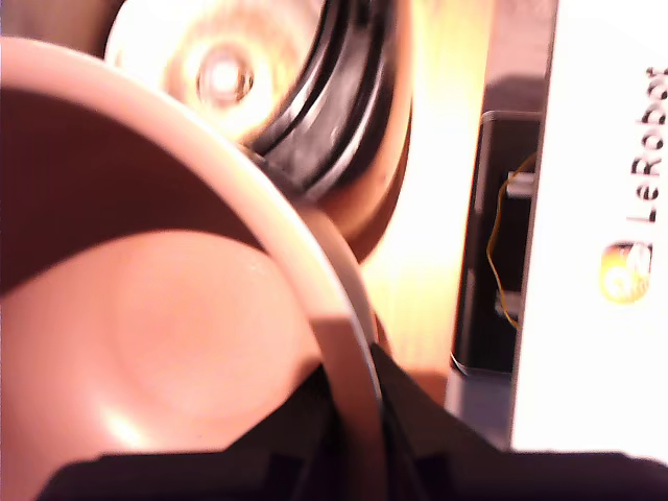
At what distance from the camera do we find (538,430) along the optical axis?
331mm

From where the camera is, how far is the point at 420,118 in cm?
36.0

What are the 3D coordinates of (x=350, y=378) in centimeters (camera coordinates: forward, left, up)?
(9.3, -0.2, -2.6)

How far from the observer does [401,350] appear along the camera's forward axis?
355 mm

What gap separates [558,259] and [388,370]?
0.854 feet

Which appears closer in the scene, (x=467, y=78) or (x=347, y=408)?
(x=347, y=408)

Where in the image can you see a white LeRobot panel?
[595,229]

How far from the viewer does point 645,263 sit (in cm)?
32.5

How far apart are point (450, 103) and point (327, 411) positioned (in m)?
0.310

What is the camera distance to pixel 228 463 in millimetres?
58

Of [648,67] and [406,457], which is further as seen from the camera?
[648,67]

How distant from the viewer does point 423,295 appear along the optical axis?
1.167 feet

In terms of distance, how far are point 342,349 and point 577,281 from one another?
28.8cm

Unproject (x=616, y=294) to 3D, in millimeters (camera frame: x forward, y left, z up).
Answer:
(327, -192, -32)

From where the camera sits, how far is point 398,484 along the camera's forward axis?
0.295 feet

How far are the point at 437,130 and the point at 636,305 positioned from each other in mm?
184

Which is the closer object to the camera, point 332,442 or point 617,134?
point 332,442

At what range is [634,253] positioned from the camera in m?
0.326
